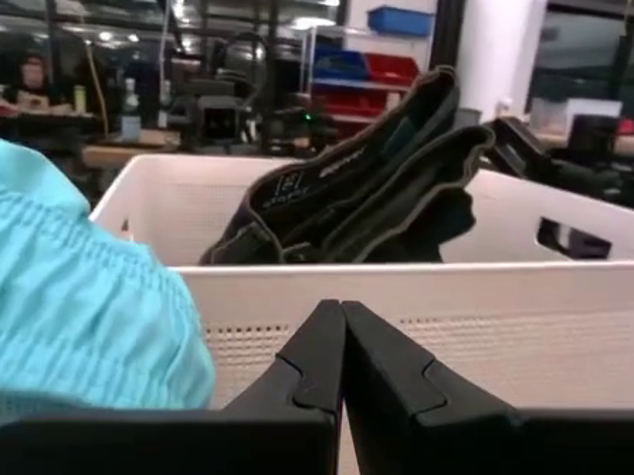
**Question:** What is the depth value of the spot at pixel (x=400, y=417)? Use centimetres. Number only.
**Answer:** 6.1

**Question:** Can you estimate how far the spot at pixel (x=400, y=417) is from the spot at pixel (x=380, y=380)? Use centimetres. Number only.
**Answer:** 0.9

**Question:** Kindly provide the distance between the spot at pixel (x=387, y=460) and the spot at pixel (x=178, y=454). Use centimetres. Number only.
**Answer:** 4.3

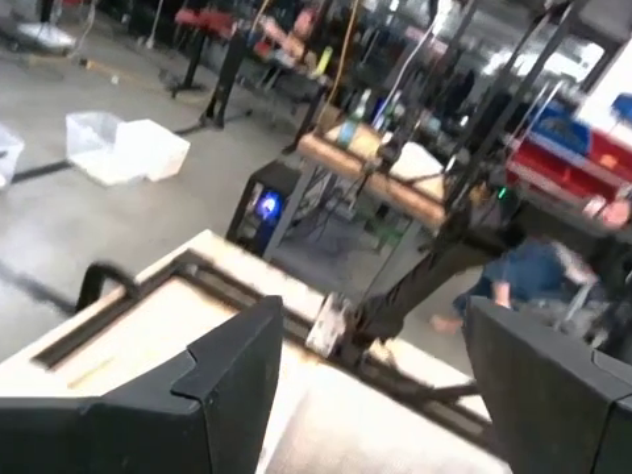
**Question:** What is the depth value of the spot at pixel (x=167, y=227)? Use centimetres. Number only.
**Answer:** 230.6

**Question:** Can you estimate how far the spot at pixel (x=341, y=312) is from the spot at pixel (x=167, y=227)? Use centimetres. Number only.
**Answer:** 166.1

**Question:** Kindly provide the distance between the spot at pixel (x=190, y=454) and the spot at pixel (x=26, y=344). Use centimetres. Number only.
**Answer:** 170.4

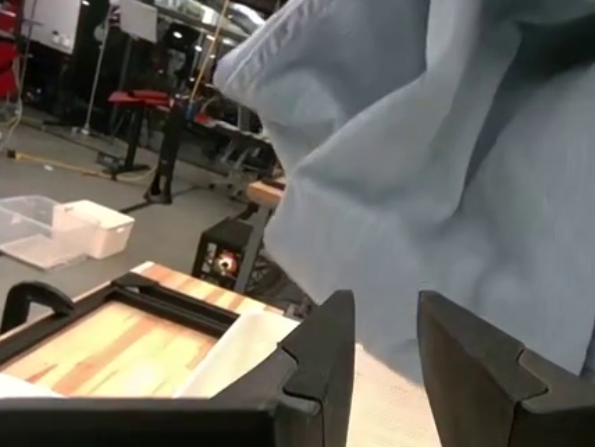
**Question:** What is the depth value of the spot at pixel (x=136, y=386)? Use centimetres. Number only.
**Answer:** 61.6

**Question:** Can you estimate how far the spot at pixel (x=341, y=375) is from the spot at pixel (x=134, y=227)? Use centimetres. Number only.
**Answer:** 325.2

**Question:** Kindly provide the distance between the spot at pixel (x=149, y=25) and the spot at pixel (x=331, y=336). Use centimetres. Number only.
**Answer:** 443.3

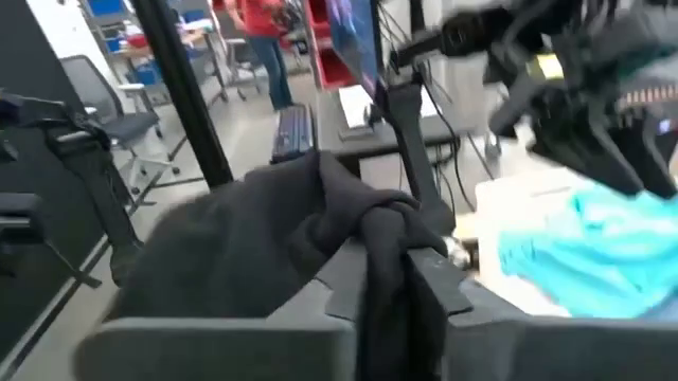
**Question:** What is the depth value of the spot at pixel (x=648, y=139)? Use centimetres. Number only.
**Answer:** 28.9

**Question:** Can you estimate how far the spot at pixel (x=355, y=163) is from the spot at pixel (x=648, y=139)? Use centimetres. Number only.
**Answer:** 72.6

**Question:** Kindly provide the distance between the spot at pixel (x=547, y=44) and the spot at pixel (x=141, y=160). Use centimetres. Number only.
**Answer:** 354.5

